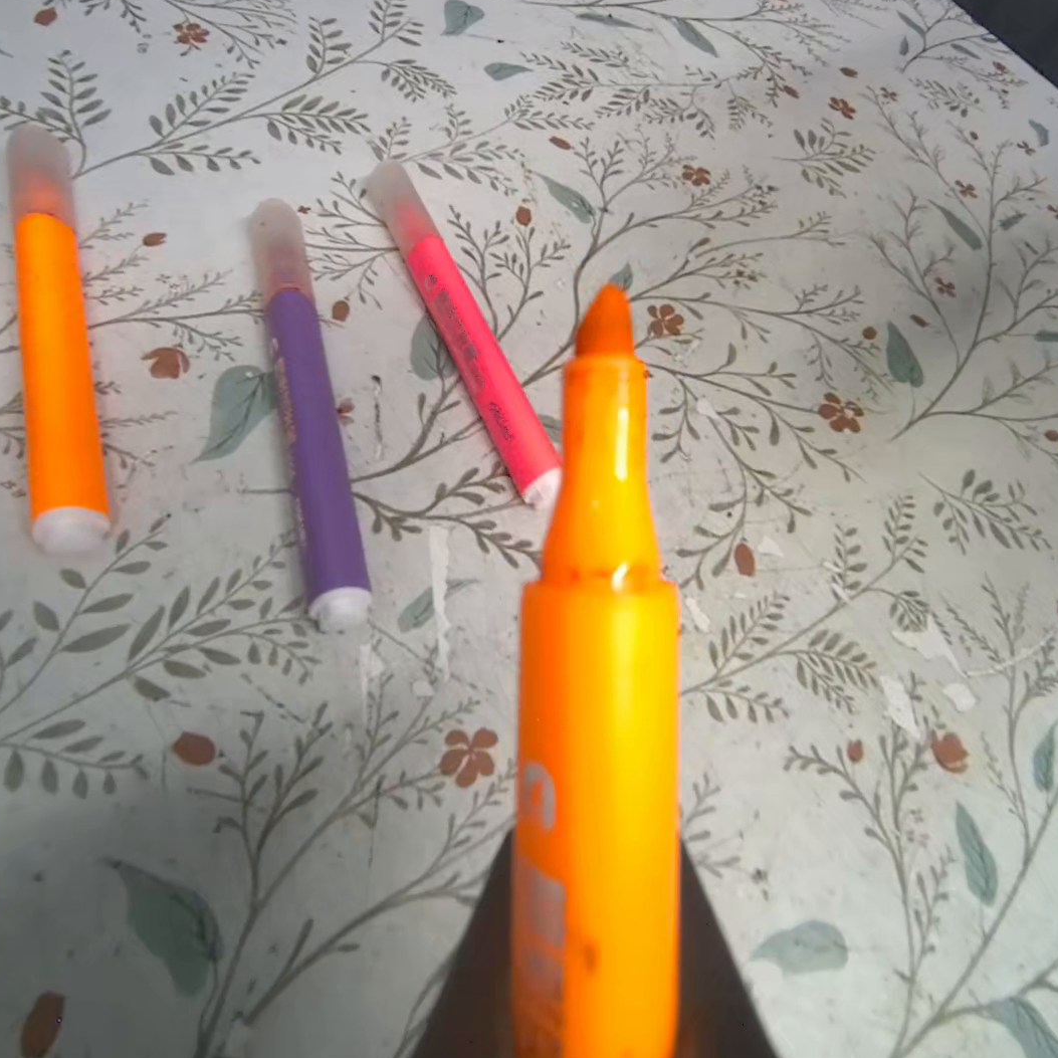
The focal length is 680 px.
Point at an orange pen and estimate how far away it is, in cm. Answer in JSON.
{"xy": [596, 842], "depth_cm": 5.9}
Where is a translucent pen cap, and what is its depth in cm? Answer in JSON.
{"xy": [39, 160], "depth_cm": 20.8}
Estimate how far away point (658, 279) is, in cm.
27.1
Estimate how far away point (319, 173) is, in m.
0.25
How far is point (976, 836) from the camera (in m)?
0.19
